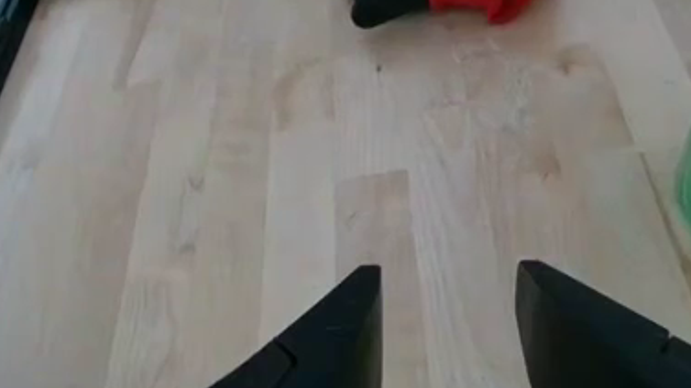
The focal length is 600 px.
Input: Tell me if point (503, 275) is farther away than point (54, 218). Yes or no?
Output: no
Input: What distance is point (46, 44) from the camera at, in inches?
Output: 21.8 inches
Input: Find the depth of point (635, 44). Give it in inches.
Output: 15.0 inches
Input: what depth is point (334, 74) at
Give it in inches.
Output: 17.2 inches
Input: Between point (503, 275) and point (545, 178), what's the distance, in inches?
Output: 2.6 inches
Input: How far is point (545, 178) from where the picture was taken, in inches?
Output: 13.6 inches
